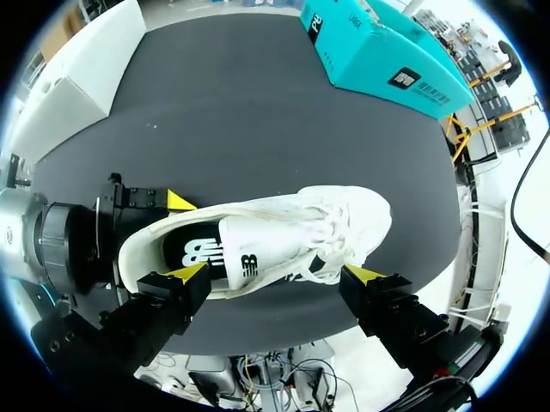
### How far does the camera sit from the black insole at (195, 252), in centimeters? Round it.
17 cm

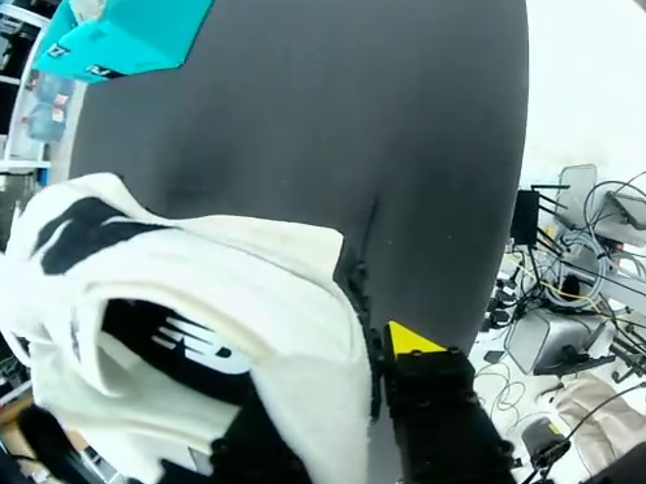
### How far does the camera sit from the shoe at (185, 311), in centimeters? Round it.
7 cm

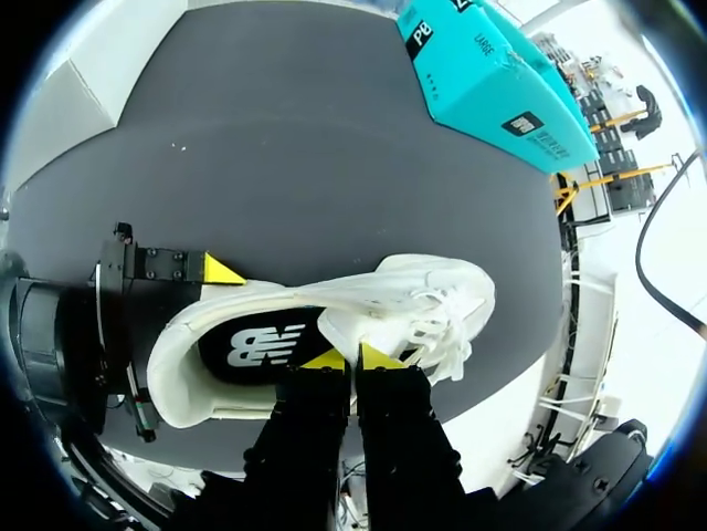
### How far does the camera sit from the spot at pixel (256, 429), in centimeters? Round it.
17 cm

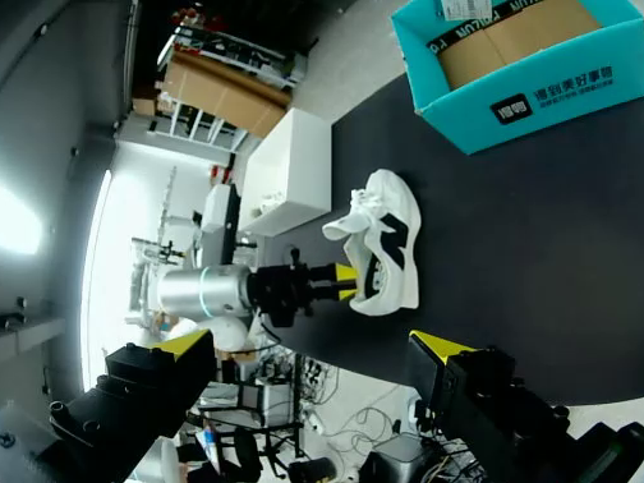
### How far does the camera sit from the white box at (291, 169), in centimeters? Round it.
68 cm

